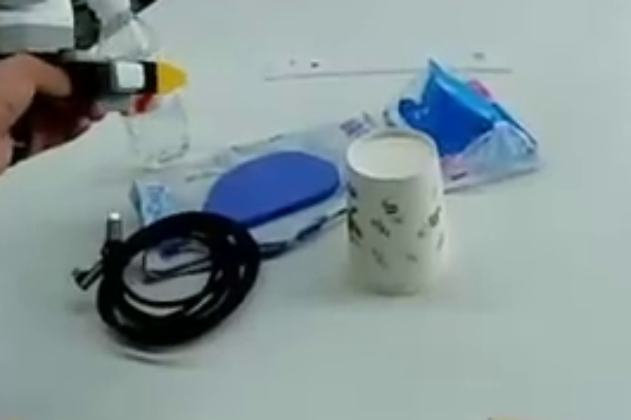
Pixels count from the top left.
Question: If the bottle seen at (157, 126) were pushed sideways until it fit snugly against the cup, which way would it travel in the photo, left or right?
Answer: Right

Question: Sweeping the bottle seen at (157, 126) away from the cup means moving it which way in the image, left or right?
Answer: Left

Question: Looking from the bottom of the picture upward, is the cup seen earlier than the bottle seen at (157, 126)?
Answer: Yes

Question: Using a depth slice that isolates whichever of the cup and the bottle seen at (157, 126) is nearer, would the slice exclude the bottle seen at (157, 126)?
Answer: Yes

Question: Rebuilding this photo as paper cutout layers, should the cup be placed in front of the bottle seen at (157, 126)?
Answer: Yes

